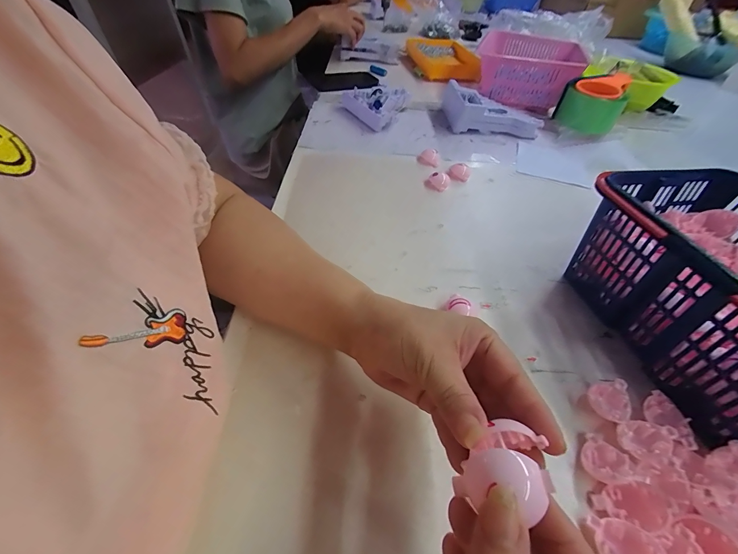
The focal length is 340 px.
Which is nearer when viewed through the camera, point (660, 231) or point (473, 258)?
point (660, 231)

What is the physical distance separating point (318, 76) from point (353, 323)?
1.058m

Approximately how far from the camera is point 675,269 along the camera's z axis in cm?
25.6

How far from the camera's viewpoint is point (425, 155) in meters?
0.536

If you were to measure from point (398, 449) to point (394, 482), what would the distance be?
21 mm

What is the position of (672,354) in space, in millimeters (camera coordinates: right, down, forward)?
(240, 61, 266)

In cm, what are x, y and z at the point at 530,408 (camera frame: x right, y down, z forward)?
(8.3, 6.7, 17.3)

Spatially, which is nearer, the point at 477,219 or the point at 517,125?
the point at 477,219

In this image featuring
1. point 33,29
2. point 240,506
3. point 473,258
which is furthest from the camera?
point 473,258

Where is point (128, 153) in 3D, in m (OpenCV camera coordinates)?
(-0.133, -0.069, 0.186)

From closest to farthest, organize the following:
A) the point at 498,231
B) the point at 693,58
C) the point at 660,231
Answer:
the point at 660,231, the point at 498,231, the point at 693,58

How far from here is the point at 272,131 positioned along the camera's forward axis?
3.045 feet

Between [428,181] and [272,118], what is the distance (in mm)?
623

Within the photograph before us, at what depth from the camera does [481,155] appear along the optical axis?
57.6 cm

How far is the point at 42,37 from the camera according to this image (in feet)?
0.486

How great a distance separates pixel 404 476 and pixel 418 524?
0.088 feet

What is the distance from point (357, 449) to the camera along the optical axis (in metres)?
0.234

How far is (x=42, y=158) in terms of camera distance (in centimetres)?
15.3

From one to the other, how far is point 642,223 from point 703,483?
0.181 metres

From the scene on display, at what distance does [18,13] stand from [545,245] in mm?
449

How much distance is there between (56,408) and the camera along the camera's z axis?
0.486ft

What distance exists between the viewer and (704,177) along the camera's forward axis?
0.333 metres

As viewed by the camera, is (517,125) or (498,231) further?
(517,125)
